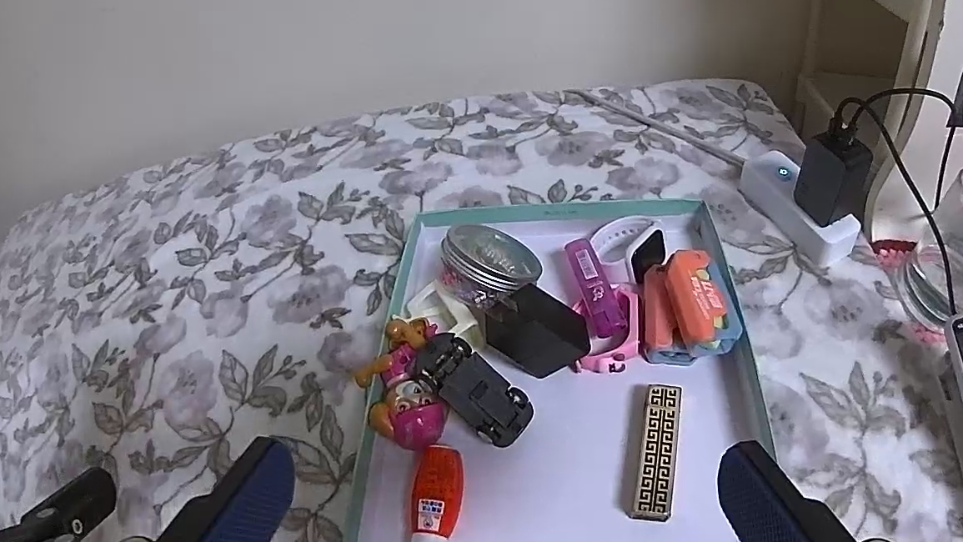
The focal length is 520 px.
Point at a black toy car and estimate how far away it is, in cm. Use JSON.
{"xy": [481, 390], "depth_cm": 28.8}
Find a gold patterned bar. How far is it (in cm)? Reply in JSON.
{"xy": [654, 449], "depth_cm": 26.8}
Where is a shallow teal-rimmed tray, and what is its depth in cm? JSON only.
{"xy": [749, 390], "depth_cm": 28.4}
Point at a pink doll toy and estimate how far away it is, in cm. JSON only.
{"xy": [410, 401], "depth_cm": 29.0}
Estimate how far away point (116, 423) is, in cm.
34.0
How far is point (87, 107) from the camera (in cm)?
56.9
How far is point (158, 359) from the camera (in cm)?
38.2
